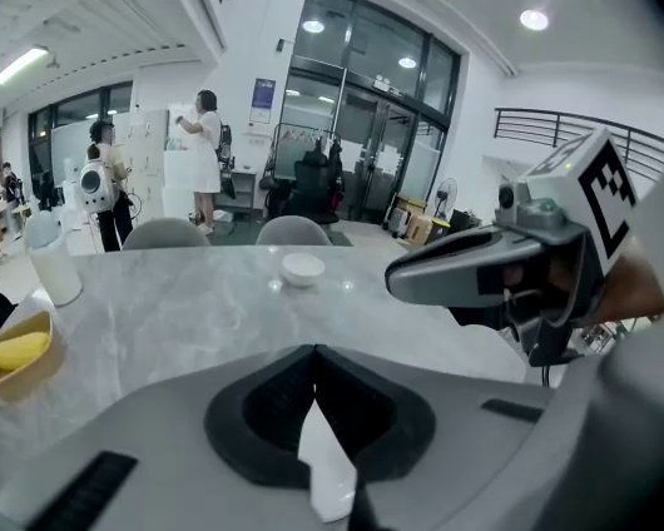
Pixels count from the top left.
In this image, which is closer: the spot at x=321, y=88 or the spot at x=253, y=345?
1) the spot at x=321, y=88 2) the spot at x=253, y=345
2

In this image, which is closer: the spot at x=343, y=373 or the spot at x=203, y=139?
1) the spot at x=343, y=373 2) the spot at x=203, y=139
1

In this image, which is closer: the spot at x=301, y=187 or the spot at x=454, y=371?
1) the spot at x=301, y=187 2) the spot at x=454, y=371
2

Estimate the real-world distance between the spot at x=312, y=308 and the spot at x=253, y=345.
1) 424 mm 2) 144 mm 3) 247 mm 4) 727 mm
2

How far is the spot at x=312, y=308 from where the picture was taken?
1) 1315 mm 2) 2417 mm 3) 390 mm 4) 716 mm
3

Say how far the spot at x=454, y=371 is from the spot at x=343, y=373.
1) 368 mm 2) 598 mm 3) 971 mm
1

